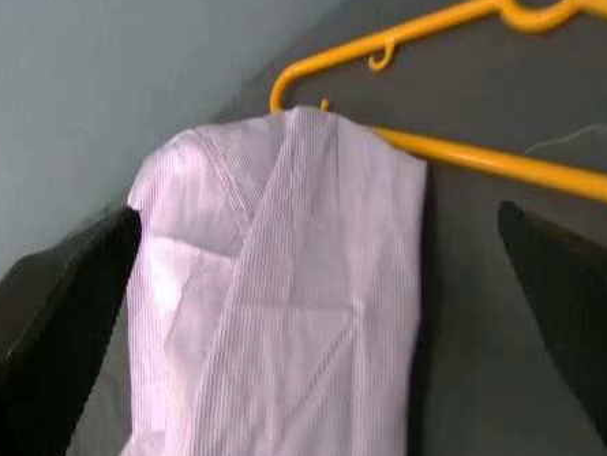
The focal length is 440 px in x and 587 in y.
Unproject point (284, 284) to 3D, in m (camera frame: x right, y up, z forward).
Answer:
(-0.011, -0.024, 0.250)

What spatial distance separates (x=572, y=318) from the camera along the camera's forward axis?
0.311 ft

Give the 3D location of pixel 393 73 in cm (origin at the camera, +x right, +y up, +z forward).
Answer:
(7.1, 9.2, 35.4)

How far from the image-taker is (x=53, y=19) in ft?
1.434

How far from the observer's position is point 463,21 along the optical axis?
0.328m

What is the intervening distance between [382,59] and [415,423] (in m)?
0.219

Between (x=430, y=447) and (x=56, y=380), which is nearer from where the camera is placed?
(x=56, y=380)

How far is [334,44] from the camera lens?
0.414 m

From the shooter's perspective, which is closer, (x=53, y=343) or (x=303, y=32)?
(x=53, y=343)

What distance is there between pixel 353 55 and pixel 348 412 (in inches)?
9.24

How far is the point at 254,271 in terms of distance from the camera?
0.252 m

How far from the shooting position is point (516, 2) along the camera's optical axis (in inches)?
12.02

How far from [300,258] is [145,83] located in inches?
13.31

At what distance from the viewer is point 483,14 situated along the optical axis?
0.320 m

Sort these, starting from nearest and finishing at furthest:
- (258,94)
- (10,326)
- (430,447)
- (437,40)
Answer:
(10,326), (430,447), (437,40), (258,94)

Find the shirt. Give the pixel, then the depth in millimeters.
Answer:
(285, 332), 240 millimeters

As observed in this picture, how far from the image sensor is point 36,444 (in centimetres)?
7.7

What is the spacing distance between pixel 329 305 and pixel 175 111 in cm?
36.7
